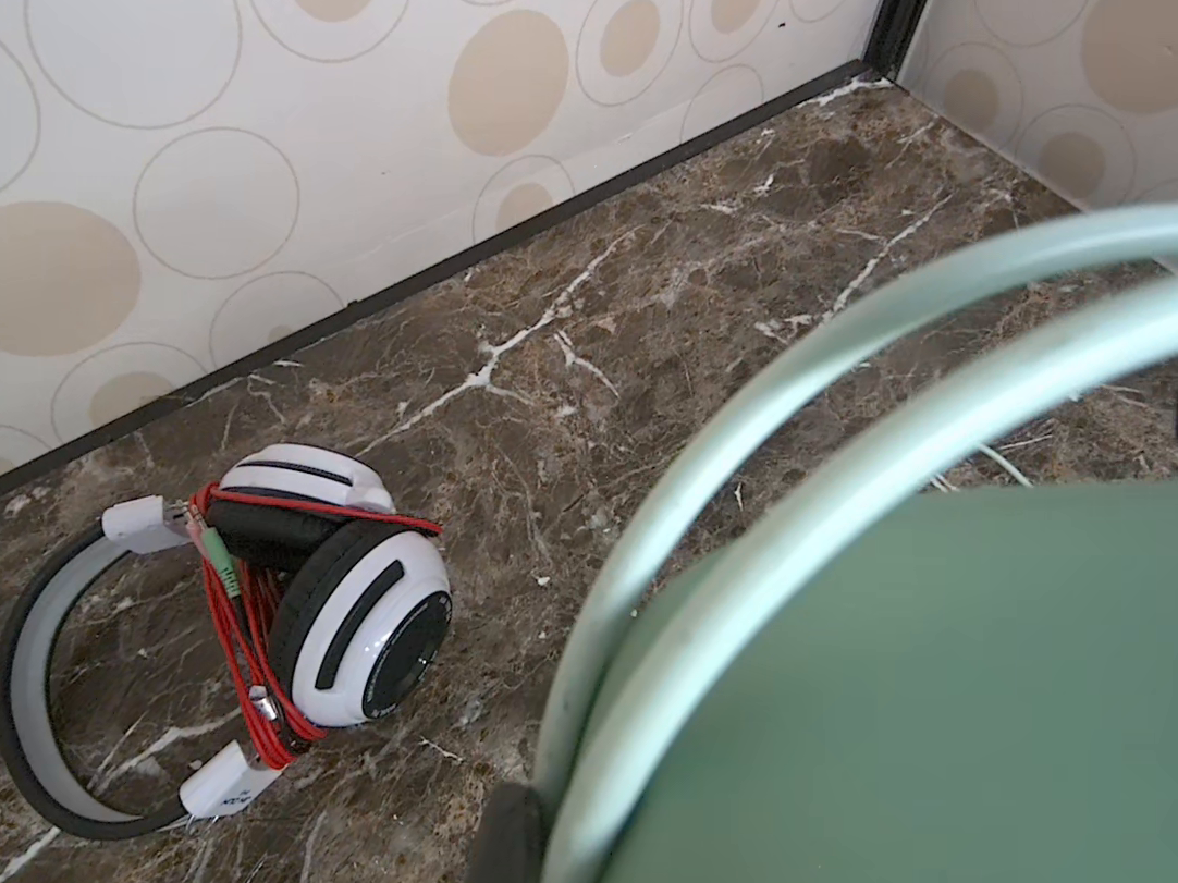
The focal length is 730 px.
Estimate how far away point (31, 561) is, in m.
0.452
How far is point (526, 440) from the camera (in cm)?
49.3
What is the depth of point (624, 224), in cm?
60.3
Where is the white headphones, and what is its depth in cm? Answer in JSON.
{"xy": [298, 513], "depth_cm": 36.4}
